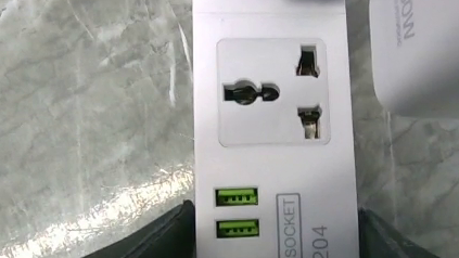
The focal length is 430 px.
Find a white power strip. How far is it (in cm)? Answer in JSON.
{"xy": [277, 217], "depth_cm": 12.7}
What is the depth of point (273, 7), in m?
0.133
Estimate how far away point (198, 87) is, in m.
0.129
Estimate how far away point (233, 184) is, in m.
0.126
